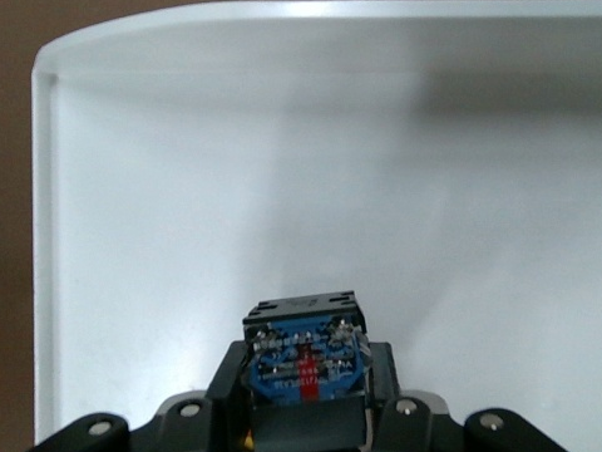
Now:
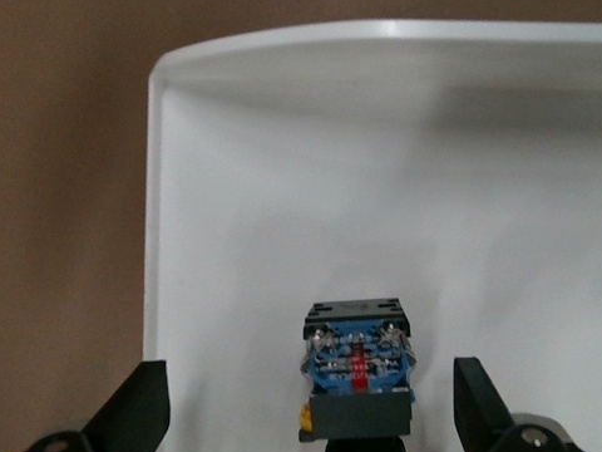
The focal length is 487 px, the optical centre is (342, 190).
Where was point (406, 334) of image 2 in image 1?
moved
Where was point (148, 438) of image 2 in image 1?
on the gripper
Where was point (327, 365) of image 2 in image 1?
moved
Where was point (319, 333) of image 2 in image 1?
moved
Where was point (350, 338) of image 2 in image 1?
moved
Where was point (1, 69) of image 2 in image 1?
out of view
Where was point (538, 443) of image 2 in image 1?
on the gripper
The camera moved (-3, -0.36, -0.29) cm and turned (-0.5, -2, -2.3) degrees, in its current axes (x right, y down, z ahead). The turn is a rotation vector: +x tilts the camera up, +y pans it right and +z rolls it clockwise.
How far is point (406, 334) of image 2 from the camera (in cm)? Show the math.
Same point in image 1: it moved, so can't triangulate
Depth ≈ 17.1 cm
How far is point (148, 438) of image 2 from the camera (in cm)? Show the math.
Same point in image 1: it moves with the camera, so can't triangulate
Depth ≈ 13.4 cm
